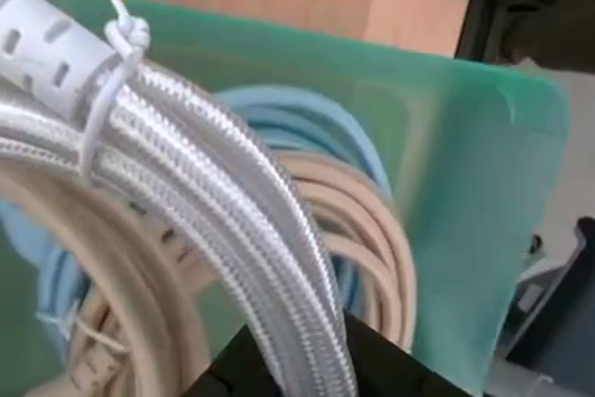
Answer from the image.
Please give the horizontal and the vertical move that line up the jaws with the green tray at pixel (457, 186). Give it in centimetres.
right 7.0 centimeters / up 0.7 centimeters
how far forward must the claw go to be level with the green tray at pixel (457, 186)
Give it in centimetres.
9.6 centimeters
